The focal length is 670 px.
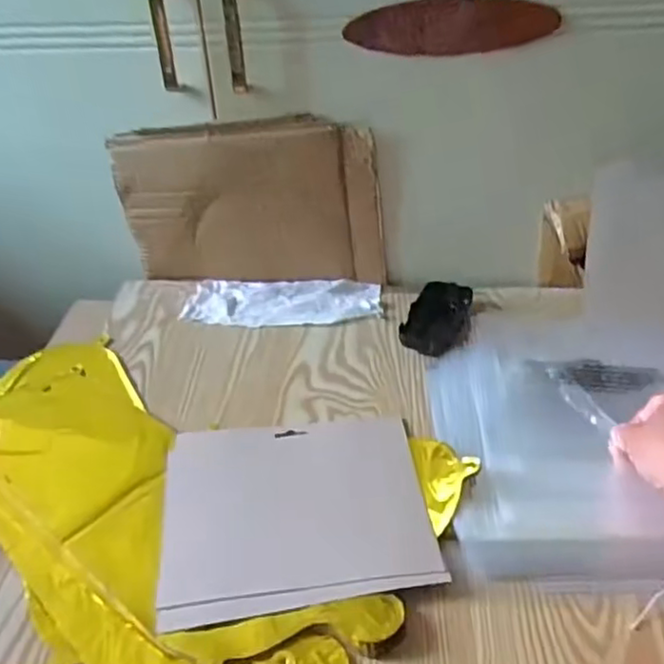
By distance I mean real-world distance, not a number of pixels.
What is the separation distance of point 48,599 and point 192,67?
49.5cm

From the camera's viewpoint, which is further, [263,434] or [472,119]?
[472,119]

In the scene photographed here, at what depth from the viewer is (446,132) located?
74.2 cm

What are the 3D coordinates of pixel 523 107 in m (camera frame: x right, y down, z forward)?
(0.206, -0.242, 0.717)

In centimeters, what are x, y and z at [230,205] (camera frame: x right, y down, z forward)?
(-11.4, -14.3, 75.3)

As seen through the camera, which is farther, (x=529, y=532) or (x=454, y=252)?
(x=454, y=252)

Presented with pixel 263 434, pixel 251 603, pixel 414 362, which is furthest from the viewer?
pixel 414 362

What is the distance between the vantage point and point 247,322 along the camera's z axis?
2.369 ft

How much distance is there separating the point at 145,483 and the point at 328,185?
366 mm

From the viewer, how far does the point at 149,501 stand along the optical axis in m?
0.523

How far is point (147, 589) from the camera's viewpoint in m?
0.458

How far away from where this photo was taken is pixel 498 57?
703mm

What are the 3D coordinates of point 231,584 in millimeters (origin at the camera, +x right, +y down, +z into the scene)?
(-69, 174, 460)

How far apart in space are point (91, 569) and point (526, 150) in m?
0.591

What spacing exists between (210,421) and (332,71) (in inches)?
15.38

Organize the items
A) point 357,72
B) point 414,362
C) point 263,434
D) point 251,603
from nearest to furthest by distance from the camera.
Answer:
point 251,603
point 263,434
point 414,362
point 357,72

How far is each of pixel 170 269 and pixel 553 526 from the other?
0.523 metres

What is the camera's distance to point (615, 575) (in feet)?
1.499

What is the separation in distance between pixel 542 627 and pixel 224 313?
1.472 ft

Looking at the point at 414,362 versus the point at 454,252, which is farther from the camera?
the point at 454,252

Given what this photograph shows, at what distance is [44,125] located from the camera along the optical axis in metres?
0.950

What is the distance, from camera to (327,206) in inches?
28.99

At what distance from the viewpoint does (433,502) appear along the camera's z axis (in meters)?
0.498
